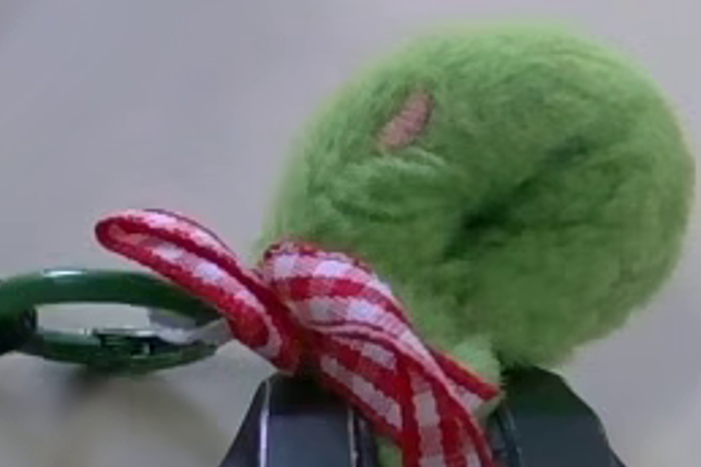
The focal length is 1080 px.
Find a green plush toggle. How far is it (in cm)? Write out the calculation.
Location: (509, 188)
Opposite edges: (349, 86), (658, 284)
Size in pixels = sqrt((658 - 349)^2 + (284 - 86)^2) = 367 px
True size: about 3.3 cm
Depth = focal length * true size / size in pixels = 1080 * 3.3 / 367 = 9.7 cm
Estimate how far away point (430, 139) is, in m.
0.09
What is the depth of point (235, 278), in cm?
8.2
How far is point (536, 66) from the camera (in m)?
0.09
